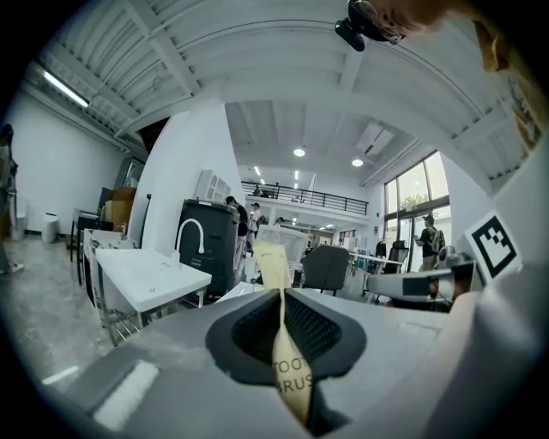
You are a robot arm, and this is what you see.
the spot at pixel (327, 205) distance from lens = 5.68 metres.
depth reading for the spot at pixel (301, 165) = 5.82 metres.
closer: the spot at pixel (377, 223) or the spot at pixel (342, 220) = The spot at pixel (377, 223).
farthest of the spot at pixel (262, 161) and the spot at pixel (196, 242) = The spot at pixel (262, 161).
